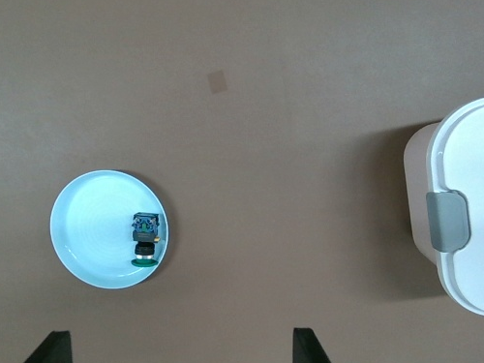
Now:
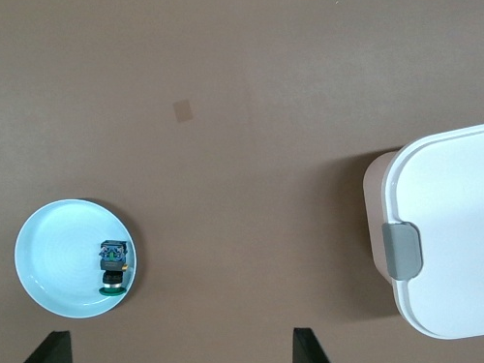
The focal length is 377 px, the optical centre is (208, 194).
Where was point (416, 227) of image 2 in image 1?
[464, 196]
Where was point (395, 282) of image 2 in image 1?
[439, 254]
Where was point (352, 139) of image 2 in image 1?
[393, 111]
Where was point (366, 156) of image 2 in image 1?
[407, 128]
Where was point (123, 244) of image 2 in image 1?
[155, 216]
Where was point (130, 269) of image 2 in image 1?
[162, 242]
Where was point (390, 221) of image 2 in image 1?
[436, 189]
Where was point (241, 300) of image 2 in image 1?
[273, 276]
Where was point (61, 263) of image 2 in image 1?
[94, 235]
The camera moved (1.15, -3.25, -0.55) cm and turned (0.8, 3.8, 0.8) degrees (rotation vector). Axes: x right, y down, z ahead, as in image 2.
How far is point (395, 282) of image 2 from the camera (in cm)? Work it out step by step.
Match in image 1: (439, 254)
Lens distortion: small
Without the rotation = (439, 254) rotated by (-0.8, -3.8, -0.8) degrees = (407, 254)
Disparity in y = 254 - 282 = -28 px
Pixels from centre = 254 - 194 = 60 px
Depth = (focal length × move down - pixels from centre × move ahead) / disparity = (377 × (-3.25) - 60 × (-0.55)) / (-28) = (-1225.25 - (-33)) / (-28) = -1192.25 / (-28) = 42.6 cm
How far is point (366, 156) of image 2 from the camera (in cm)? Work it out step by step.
Match in image 1: (407, 128)
Lens distortion: small
Without the rotation = (407, 128) rotated by (-0.8, -3.8, -0.8) degrees = (375, 133)
Disparity in y = 133 - 156 = -23 px
Pixels from centre = 133 - 194 = -61 px
Depth = (focal length × move down - pixels from centre × move ahead) / disparity = (377 × (-3.25) - (-61) × (-0.55)) / (-23) = (-1225.25 - 33.55) / (-23) = -1258.8 / (-23) = 54.7 cm
